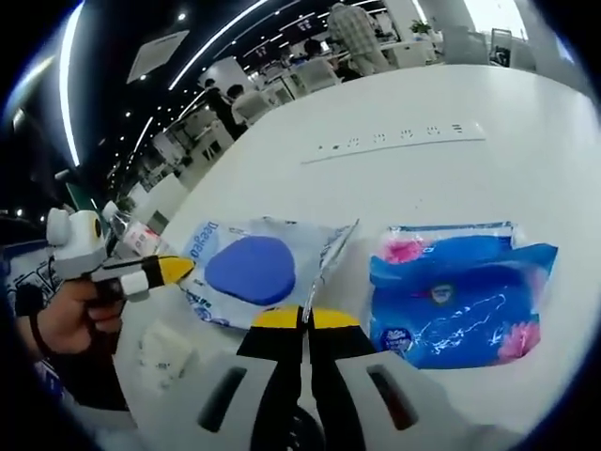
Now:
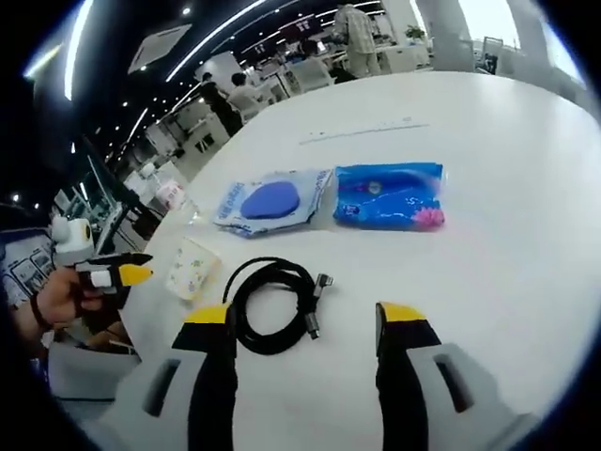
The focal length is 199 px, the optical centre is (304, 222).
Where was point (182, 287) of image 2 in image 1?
[154, 386]
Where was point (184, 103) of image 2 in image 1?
[190, 111]
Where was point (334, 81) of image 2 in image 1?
[341, 80]
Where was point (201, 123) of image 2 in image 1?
[207, 131]
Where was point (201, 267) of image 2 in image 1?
[169, 369]
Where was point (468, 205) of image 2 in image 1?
[556, 299]
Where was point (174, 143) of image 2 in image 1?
[181, 151]
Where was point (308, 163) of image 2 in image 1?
[315, 200]
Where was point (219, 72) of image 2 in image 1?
[222, 78]
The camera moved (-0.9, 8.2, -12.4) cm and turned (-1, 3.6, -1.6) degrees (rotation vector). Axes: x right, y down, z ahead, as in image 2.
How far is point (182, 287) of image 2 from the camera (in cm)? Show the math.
Same point in image 1: (154, 386)
Lens distortion: too large to triangulate
Depth ≈ 22.9 cm
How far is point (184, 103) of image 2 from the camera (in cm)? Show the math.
Same point in image 1: (190, 111)
Lens distortion: too large to triangulate
Depth ≈ 399.4 cm
